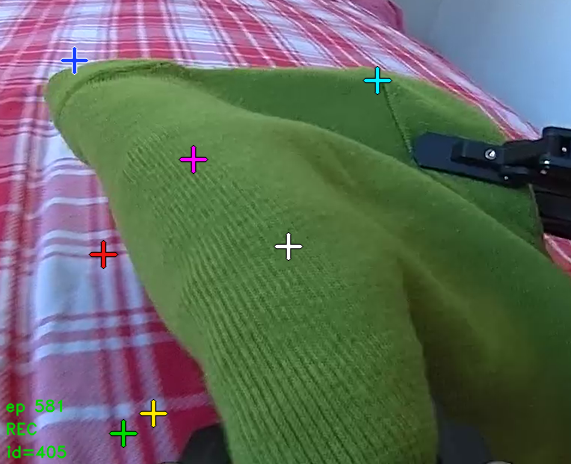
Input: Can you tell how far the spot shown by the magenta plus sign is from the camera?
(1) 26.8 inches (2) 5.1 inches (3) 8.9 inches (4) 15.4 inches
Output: 2
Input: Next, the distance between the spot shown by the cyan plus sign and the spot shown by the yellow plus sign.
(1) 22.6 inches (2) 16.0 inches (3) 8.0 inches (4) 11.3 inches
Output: 3
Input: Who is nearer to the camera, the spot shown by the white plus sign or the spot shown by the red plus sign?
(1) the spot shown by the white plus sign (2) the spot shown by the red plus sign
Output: 1
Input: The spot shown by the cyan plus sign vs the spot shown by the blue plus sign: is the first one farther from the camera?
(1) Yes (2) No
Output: 2
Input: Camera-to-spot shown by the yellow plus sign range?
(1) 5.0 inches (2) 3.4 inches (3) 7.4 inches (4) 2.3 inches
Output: 3
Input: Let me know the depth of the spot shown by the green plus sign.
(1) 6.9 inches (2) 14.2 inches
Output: 1
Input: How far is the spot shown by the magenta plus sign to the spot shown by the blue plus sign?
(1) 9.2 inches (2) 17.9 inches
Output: 2
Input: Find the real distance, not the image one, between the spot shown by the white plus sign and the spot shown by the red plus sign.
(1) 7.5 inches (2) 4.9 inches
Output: 1
